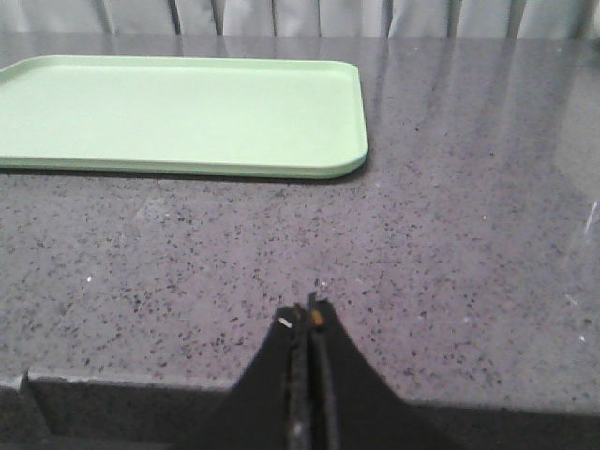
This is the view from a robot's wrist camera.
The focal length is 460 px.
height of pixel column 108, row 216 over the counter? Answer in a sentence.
It's 0.0 cm up.

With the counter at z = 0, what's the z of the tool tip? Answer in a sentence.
The tips are 5.8 cm up.

